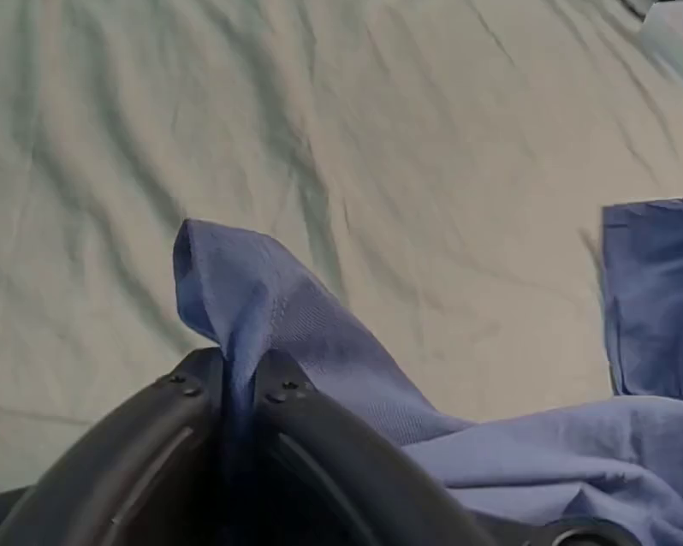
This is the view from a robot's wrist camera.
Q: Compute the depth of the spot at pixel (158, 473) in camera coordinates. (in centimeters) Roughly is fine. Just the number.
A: 7
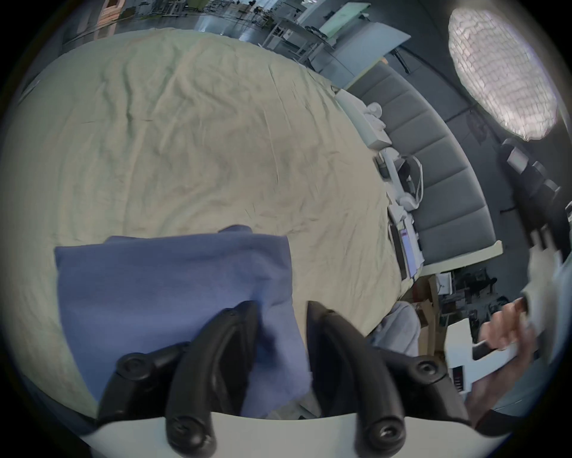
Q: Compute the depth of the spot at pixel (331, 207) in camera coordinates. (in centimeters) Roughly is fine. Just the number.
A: 30
